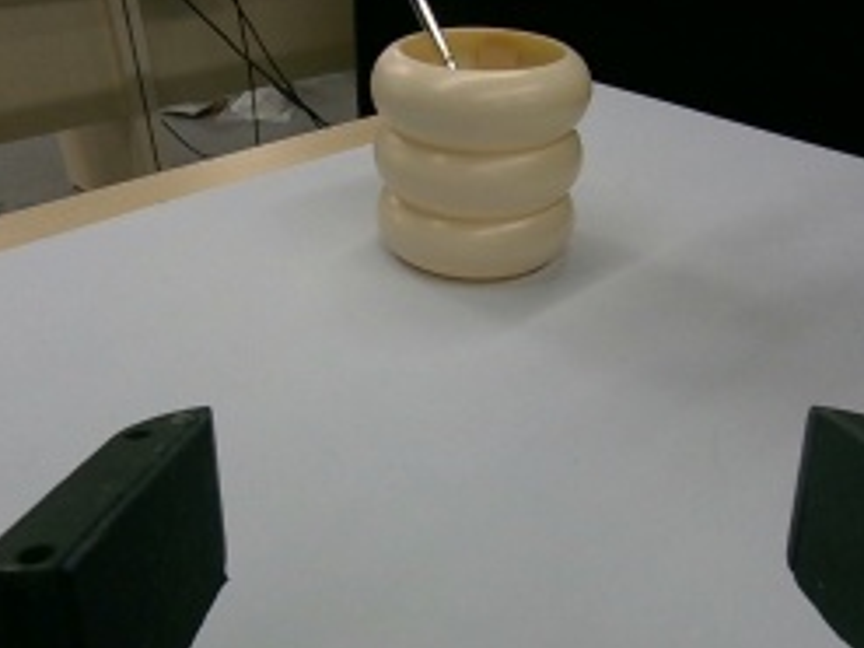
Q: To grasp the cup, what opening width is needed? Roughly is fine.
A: 4 in
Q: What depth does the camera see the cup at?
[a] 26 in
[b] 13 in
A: b
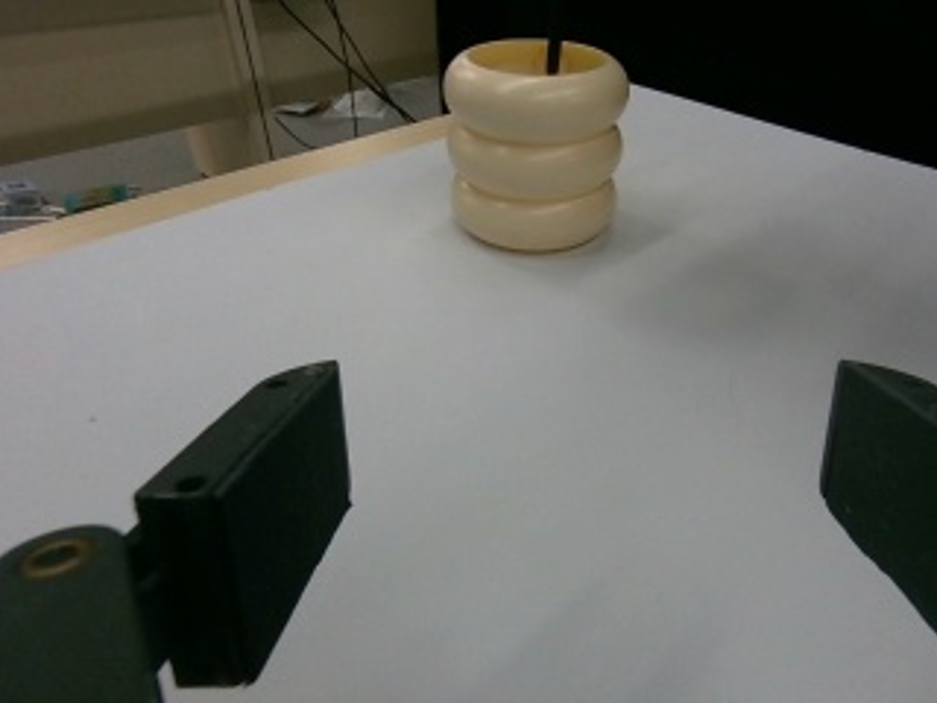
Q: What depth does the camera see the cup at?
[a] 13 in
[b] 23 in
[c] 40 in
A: a
